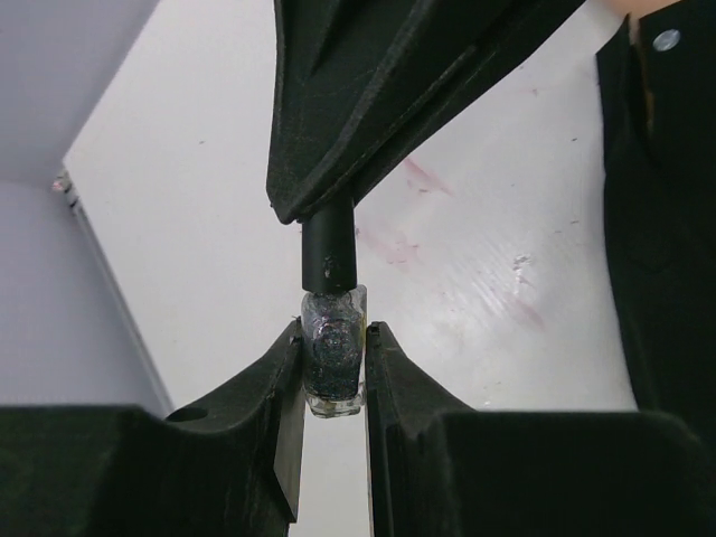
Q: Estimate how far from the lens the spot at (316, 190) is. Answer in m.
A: It's about 0.113 metres away.
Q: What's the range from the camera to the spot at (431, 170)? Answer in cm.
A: I'd say 37.1 centimetres.
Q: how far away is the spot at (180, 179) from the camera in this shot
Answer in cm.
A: 52.5 centimetres from the camera.
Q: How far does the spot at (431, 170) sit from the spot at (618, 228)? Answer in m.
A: About 0.151 metres apart.
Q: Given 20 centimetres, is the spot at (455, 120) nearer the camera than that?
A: no
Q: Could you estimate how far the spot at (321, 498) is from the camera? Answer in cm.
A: Roughly 41.6 centimetres from the viewpoint.
